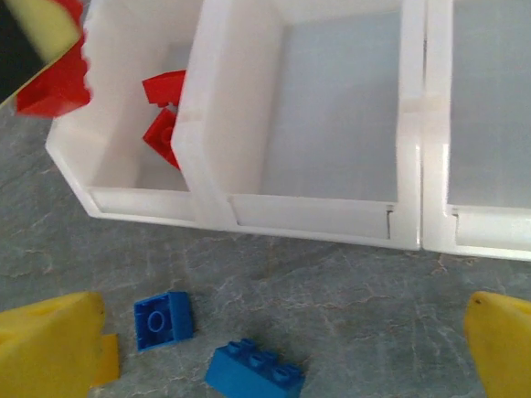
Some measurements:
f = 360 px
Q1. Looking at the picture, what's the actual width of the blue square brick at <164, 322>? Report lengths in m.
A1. 0.037 m

